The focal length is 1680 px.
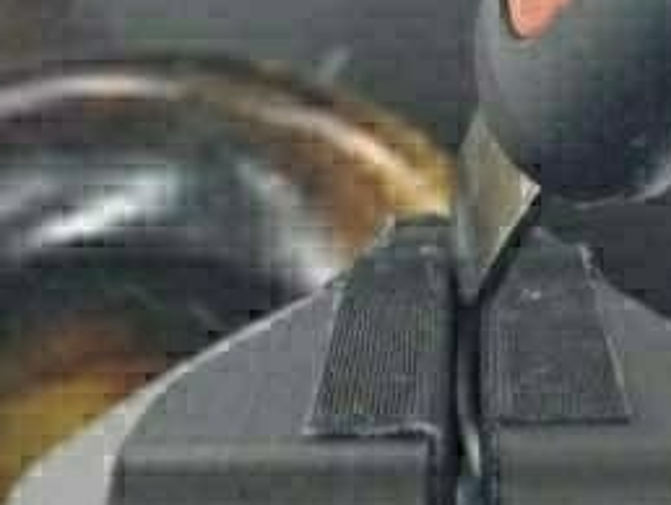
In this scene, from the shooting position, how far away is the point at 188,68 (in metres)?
0.37

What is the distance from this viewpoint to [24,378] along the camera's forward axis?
1.242ft

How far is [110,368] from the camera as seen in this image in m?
0.38

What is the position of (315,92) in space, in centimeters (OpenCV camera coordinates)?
(-0.4, -3.4, 35.5)

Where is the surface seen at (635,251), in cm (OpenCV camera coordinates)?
(6.1, 0.0, 33.6)

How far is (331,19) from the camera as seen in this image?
0.40 m

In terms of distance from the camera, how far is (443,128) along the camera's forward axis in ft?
1.21

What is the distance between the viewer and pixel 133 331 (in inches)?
14.72

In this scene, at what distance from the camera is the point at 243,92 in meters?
0.36

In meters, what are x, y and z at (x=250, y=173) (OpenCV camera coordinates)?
(-0.018, -0.017, 0.358)

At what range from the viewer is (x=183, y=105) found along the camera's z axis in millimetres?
374

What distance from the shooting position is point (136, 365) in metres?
0.37
